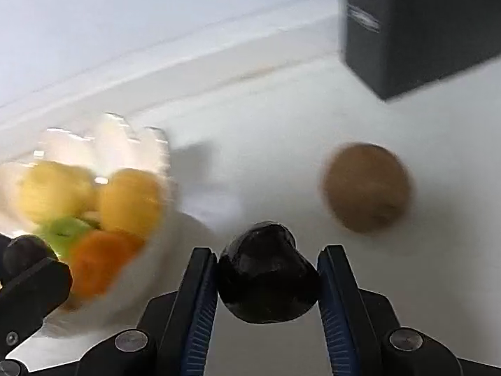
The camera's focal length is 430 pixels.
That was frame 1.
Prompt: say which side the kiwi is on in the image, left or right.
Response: right

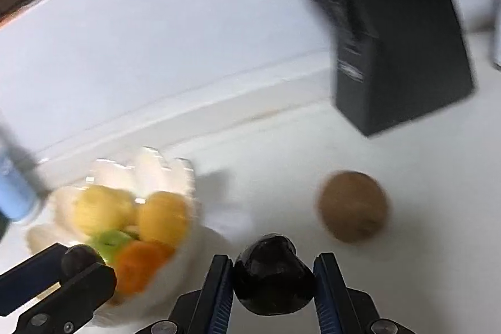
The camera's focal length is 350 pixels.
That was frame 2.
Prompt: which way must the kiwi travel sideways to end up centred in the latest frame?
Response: left

